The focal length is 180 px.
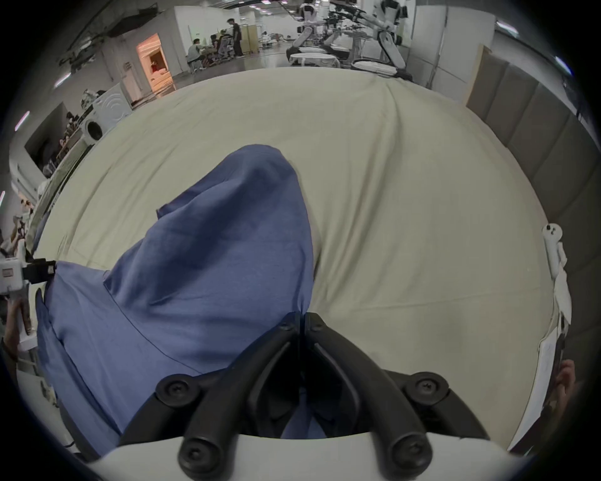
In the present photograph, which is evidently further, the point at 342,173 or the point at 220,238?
the point at 342,173

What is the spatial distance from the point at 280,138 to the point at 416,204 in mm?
164

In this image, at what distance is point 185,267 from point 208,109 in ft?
1.07

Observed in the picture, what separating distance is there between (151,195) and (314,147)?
7.76 inches

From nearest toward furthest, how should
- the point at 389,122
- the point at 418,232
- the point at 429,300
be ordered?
the point at 429,300 < the point at 418,232 < the point at 389,122

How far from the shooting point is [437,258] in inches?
4.66

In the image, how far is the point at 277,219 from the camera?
0.445 feet

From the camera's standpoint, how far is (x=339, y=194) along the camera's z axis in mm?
146

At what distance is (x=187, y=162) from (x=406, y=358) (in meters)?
0.29

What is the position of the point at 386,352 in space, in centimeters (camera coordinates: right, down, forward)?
(5.6, 7.2, 9.2)

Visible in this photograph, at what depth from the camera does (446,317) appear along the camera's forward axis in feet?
0.32

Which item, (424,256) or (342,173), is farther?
(342,173)

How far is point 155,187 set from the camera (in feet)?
0.53

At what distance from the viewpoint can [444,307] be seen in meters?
0.10

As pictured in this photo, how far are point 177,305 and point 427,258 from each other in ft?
0.67

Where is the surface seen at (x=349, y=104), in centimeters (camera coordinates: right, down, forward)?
(8.5, -23.5, 24.2)

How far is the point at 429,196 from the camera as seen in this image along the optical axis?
0.15 m

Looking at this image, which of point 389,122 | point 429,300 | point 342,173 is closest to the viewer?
point 429,300

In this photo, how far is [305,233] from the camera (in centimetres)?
12.9

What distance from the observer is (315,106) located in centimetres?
23.3

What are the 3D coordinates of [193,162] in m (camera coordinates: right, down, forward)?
(-0.128, -0.095, 0.177)

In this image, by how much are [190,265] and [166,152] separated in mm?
201

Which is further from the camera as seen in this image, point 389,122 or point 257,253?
point 389,122
